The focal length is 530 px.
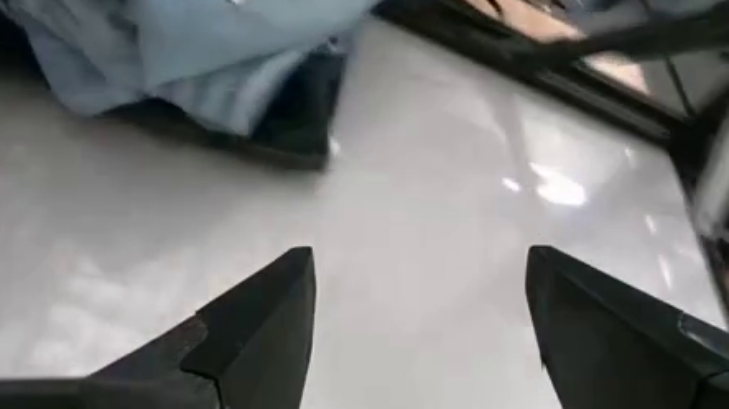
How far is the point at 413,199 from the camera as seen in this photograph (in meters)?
0.42

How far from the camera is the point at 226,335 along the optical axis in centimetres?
6.9

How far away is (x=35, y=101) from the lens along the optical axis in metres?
0.33

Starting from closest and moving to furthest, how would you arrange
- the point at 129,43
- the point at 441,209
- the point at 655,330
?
the point at 655,330 < the point at 129,43 < the point at 441,209

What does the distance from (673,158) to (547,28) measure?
22.9cm

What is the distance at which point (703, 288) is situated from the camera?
518 mm

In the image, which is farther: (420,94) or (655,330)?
(420,94)

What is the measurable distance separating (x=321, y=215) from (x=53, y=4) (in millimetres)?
198

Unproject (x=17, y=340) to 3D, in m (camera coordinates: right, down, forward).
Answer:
(-0.165, 0.065, 0.256)

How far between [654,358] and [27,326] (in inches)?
11.10

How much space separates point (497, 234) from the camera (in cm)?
43.6

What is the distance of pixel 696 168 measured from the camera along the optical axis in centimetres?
64.0

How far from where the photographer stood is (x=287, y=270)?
0.308 feet

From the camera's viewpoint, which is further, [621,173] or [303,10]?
[621,173]

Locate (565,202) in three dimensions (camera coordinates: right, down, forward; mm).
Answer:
(190, -2, 501)

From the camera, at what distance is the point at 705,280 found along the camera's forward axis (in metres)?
0.53

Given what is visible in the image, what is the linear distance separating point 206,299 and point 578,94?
48.7 cm

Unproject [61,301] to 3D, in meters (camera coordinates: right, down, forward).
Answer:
(-0.153, 0.049, 0.273)

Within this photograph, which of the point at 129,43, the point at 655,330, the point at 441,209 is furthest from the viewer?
the point at 441,209

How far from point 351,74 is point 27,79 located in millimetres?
247

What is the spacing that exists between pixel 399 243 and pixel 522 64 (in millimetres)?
301

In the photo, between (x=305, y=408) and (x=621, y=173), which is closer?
(x=305, y=408)

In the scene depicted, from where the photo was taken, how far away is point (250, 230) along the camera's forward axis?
0.34 m
